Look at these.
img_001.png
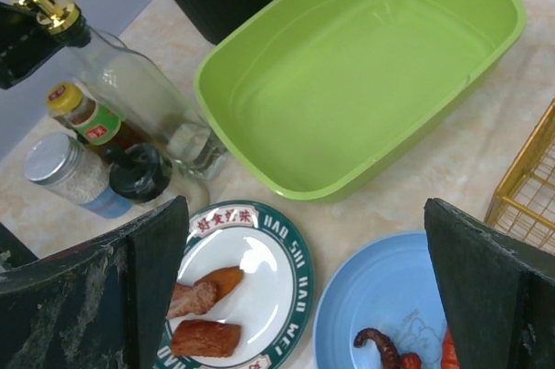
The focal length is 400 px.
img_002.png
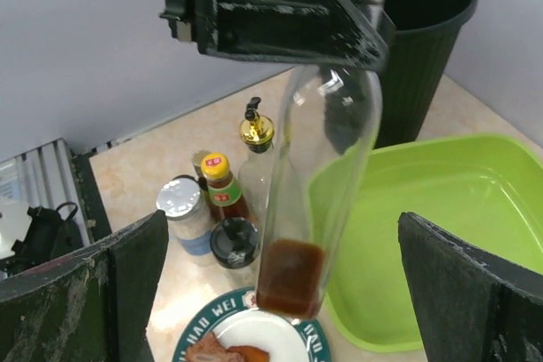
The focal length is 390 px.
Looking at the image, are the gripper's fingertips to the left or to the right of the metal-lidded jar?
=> right
